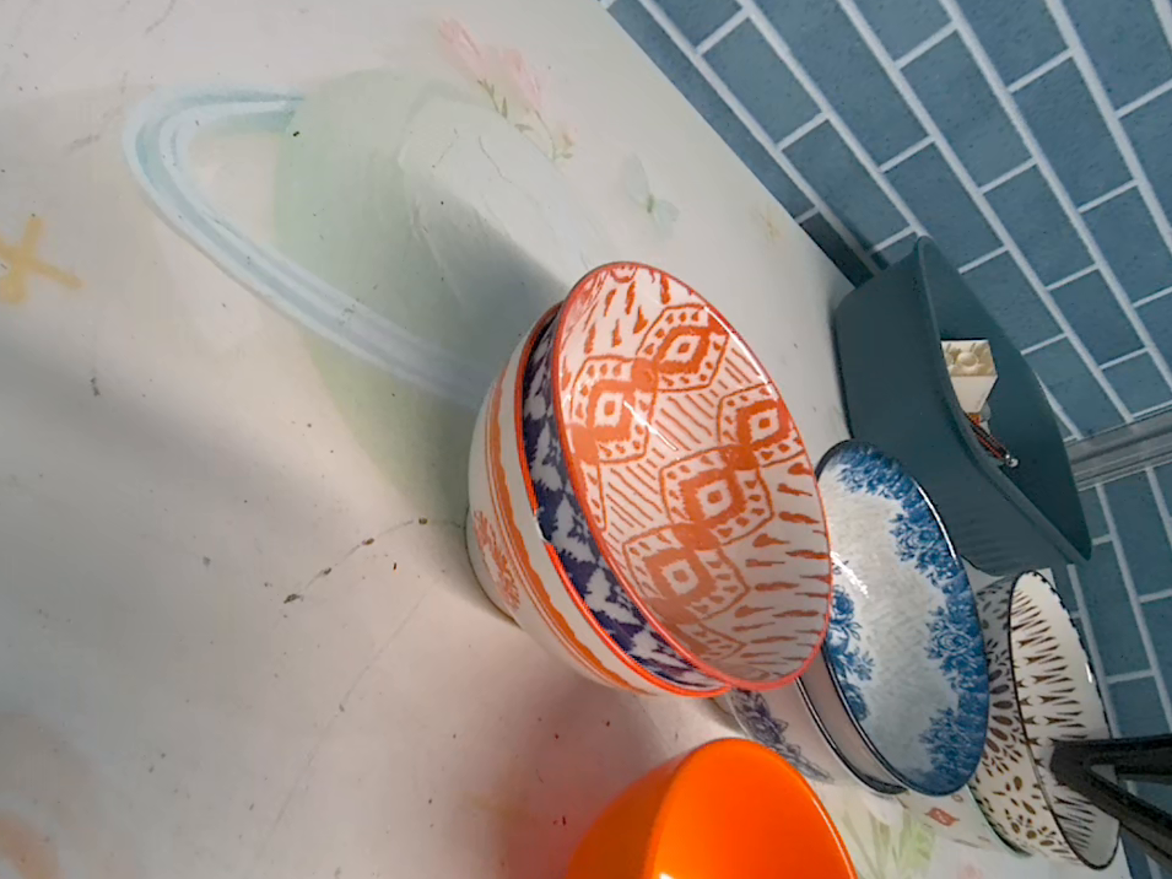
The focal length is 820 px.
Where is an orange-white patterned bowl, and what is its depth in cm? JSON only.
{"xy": [680, 435], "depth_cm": 28.0}
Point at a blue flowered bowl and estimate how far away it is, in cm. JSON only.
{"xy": [901, 645], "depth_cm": 32.3}
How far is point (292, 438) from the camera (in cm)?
23.1
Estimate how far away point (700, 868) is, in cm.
25.7
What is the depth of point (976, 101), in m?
0.555
